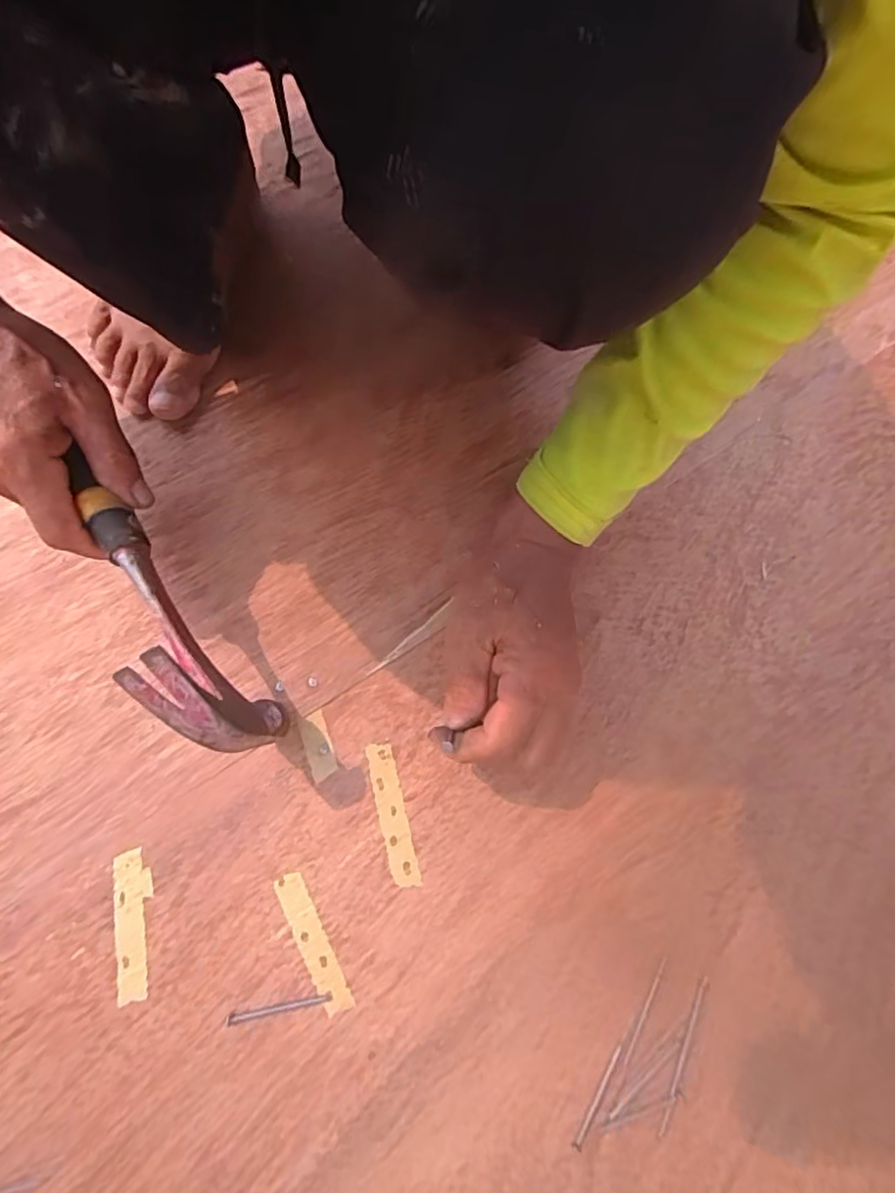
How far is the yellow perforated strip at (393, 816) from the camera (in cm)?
34.5
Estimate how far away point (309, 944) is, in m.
0.322
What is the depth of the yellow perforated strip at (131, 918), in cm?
32.5
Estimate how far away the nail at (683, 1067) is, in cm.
31.4
